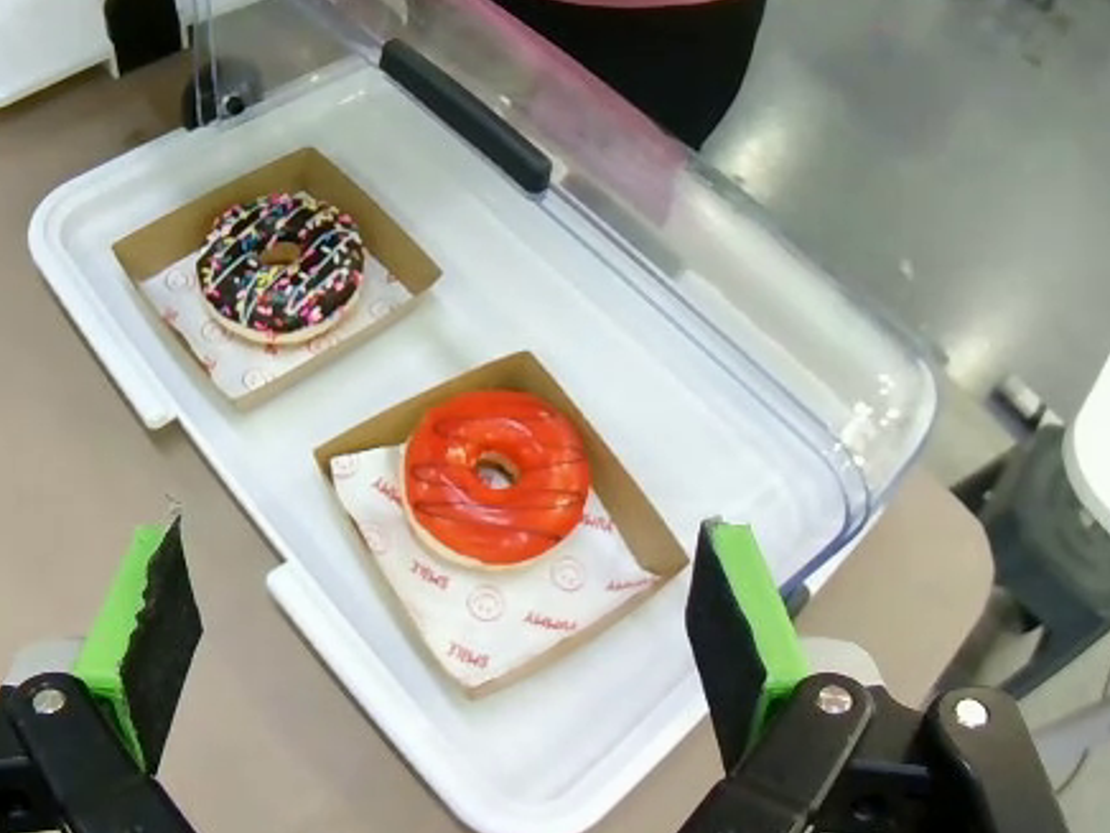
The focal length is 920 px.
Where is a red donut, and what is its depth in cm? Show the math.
Position in the image: (507, 434)
Edges: (406, 478), (589, 478)
Size in the image = 589 - 406 = 183 px
Actual size ≈ 8.9 cm
Distance = focal length * actual size / size in the image = 920 * 8.9 / 183 = 44.7 cm
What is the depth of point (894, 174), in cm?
205.9
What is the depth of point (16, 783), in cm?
8.7
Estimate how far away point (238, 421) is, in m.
0.47
